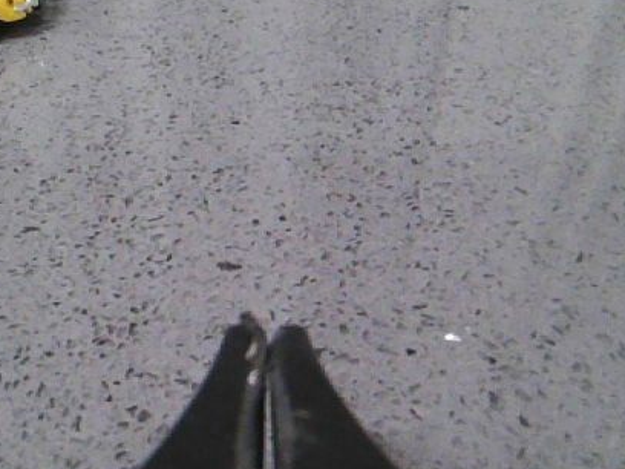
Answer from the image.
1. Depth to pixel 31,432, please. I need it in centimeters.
~15.3 cm.
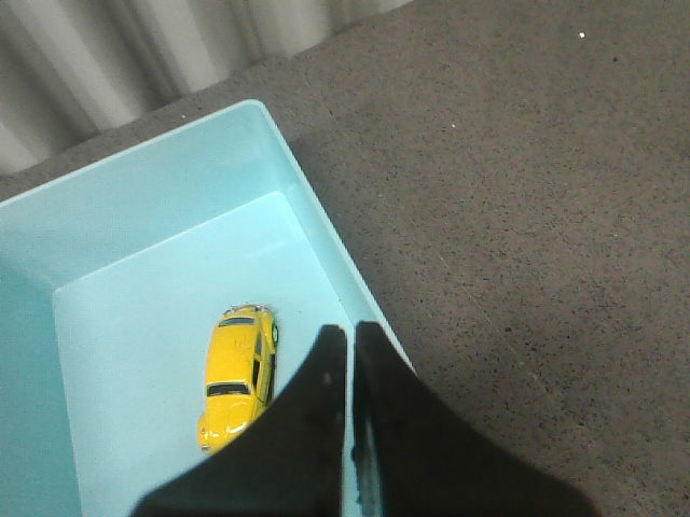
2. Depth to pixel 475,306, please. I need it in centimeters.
~40.6 cm.
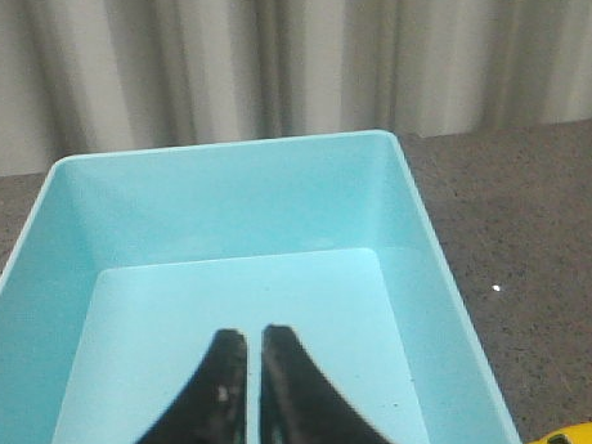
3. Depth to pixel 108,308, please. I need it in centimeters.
~45.5 cm.
